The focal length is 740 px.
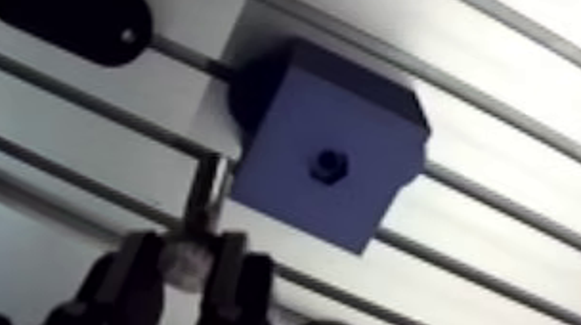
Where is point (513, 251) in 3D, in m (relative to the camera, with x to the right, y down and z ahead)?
(0.139, 0.055, 0.441)

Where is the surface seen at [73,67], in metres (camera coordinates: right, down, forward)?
(-0.127, -0.056, 0.413)

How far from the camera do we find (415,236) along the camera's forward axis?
0.440m

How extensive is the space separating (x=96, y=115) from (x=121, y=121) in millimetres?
16

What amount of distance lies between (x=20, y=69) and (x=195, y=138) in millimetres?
117

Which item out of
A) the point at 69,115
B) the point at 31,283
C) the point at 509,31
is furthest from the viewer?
the point at 31,283

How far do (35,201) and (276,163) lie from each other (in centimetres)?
18.1

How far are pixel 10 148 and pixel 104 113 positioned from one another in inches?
2.78

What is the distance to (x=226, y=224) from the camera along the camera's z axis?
1.453ft

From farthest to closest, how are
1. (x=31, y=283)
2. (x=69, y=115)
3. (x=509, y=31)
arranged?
(x=31, y=283)
(x=69, y=115)
(x=509, y=31)

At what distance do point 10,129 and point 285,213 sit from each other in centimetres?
18.8

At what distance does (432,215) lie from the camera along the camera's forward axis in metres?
0.435

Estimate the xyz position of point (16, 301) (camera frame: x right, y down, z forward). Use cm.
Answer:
(-18.3, 9.1, 45.8)

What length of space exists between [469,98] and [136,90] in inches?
7.57

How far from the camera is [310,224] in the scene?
364 millimetres

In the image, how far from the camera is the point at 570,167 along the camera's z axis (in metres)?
0.419

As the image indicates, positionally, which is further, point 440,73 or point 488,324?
point 488,324

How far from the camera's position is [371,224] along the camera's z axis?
0.362 meters

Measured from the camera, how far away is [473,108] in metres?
0.410

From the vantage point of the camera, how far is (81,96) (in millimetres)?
426

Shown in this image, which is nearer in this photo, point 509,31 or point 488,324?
point 509,31

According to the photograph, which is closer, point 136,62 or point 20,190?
point 136,62

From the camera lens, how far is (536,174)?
422 mm
